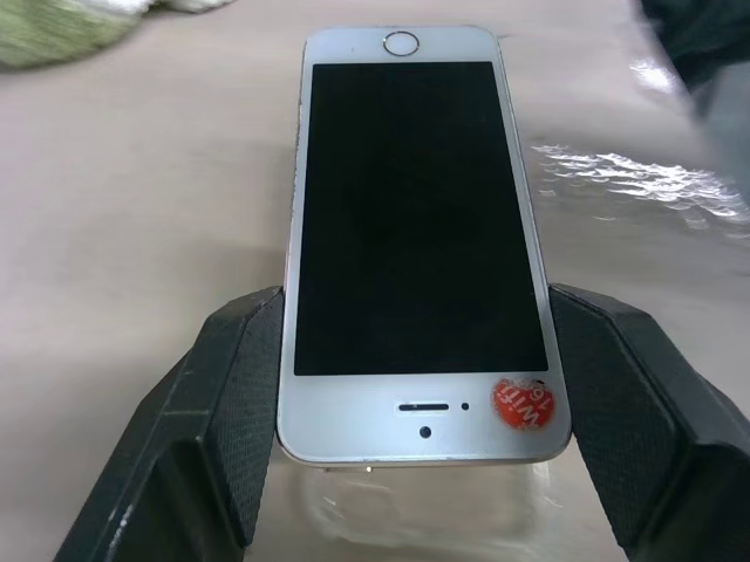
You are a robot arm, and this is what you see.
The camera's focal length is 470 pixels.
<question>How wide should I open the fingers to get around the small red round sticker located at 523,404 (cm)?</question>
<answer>around 1.2 centimeters</answer>
